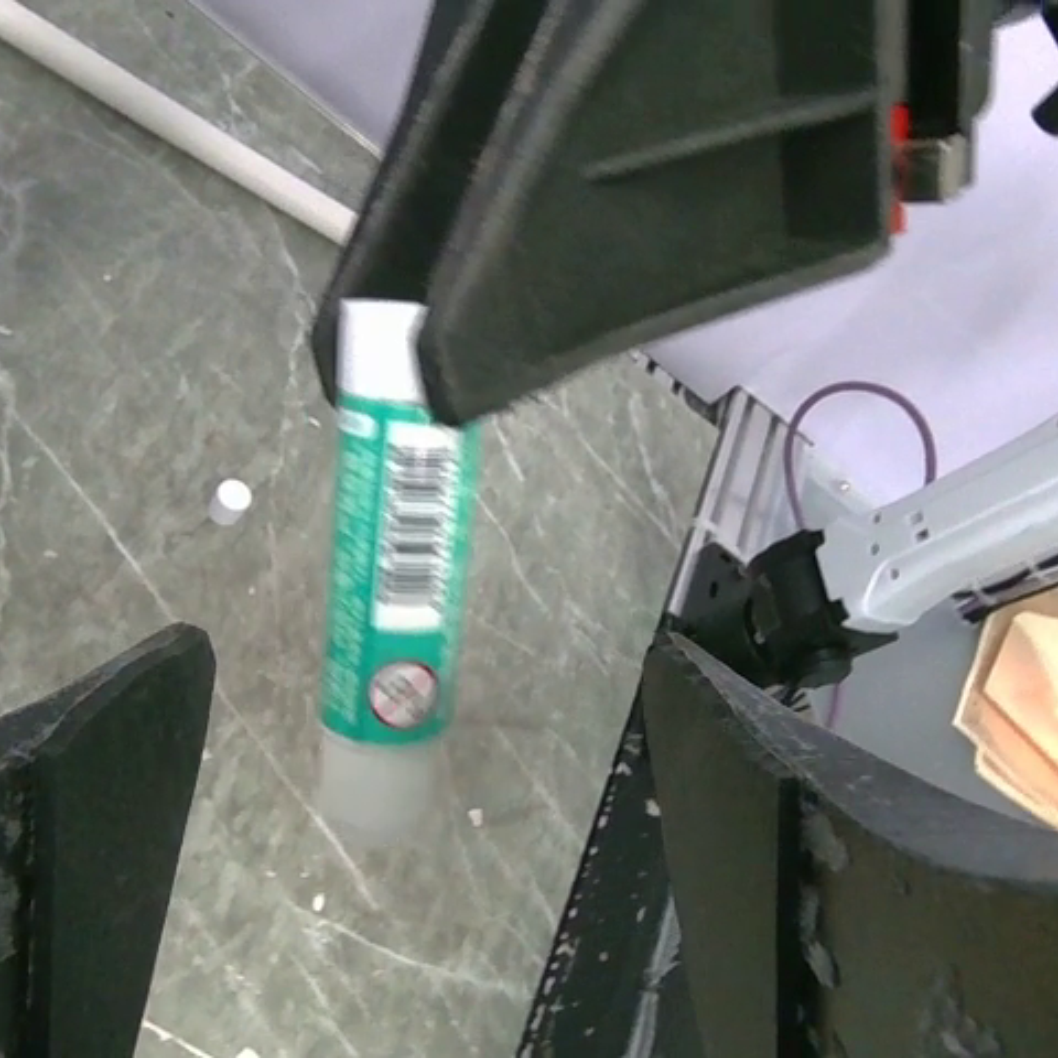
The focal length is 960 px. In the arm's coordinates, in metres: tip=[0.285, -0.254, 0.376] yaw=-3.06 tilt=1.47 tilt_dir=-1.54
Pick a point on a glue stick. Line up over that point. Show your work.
Glue stick: at (393, 596)
Spot straight below the gripper: (81, 959)
Offset right in the picture ~ -0.015 m (measured in the arm's xy plane; from this camera angle, the point appears right of the landing spot)
Offset up in the picture ~ -0.006 m (measured in the arm's xy plane; from this camera angle, the point appears above the landing spot)
Picture right, in the arm's axes = (cos(yaw), sin(yaw)) = (cos(-3.06), sin(-3.06)) = (-0.997, -0.082)
Picture up, in the arm's axes = (-sin(yaw), cos(yaw)) = (0.082, -0.997)
Move = offset right * picture right + offset up * picture up = -0.015 * (-0.997, -0.082) + (-0.006) * (0.082, -0.997) = (0.014, 0.007) m
Target = tip + move = (0.285, -0.254) + (0.014, 0.007) = (0.299, -0.247) m
Distance to move = sqrt(0.014**2 + 0.007**2) = 0.016 m
Lined up before moving (within 0.02 m)? 0.016 < 0.02, so yes
